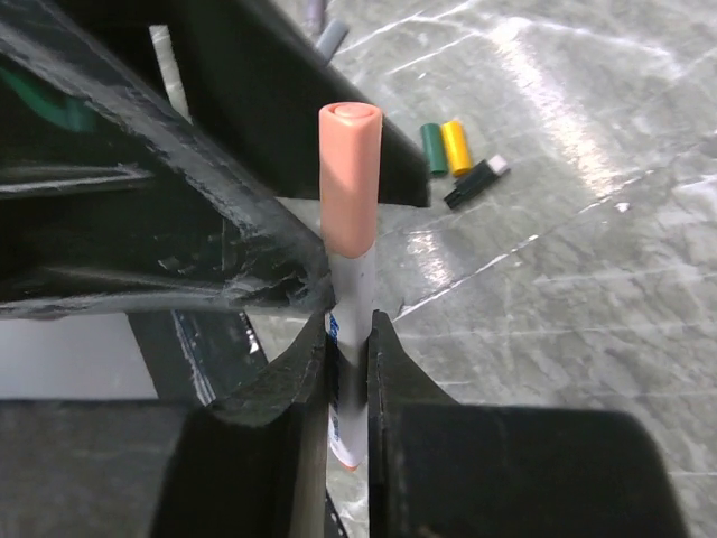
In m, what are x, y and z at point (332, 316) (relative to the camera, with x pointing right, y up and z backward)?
(-0.009, -0.013, -0.112)

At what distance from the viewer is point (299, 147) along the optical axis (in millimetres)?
126

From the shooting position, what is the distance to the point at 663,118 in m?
0.223

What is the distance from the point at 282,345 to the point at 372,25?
0.233m

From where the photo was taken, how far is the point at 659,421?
22.5cm

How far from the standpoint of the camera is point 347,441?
134 mm

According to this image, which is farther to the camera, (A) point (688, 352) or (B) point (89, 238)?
(A) point (688, 352)

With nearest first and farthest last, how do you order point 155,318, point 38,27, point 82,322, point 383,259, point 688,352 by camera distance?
1. point 38,27
2. point 688,352
3. point 383,259
4. point 155,318
5. point 82,322

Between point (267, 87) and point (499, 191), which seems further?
point (499, 191)

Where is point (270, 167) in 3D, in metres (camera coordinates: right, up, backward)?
(-0.029, 0.030, -0.133)

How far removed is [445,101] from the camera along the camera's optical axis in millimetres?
273

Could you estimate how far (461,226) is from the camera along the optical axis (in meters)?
0.270

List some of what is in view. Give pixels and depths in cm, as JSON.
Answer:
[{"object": "salmon-orange pen cap", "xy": [350, 191], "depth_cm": 8.7}]

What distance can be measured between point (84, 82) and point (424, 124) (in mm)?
228

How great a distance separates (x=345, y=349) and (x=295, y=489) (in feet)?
0.156

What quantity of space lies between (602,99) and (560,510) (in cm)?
25.9

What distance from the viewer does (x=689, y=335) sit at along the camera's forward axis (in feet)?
0.720

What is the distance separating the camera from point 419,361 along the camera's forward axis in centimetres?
28.2
